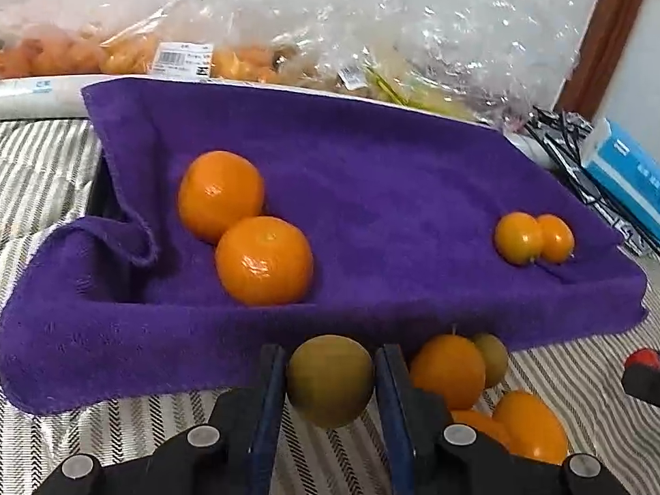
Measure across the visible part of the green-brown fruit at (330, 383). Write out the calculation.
Real size ≈ 2.8 cm
Endpoints: (326, 334), (335, 429)
Size in pixels = √((335 - 326)² + (429 - 334)²) = 95 px
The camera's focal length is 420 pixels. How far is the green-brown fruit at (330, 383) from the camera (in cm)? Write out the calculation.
Depth = focal length · real size / size in pixels = 420 · 2.8 / 95 = 12.4 cm
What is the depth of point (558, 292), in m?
0.193
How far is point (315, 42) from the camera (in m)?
0.367
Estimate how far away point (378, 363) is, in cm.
11.3
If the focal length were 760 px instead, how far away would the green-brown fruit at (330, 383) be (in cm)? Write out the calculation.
Depth = focal length · real size / size in pixels = 760 · 2.8 / 95 = 22.4 cm
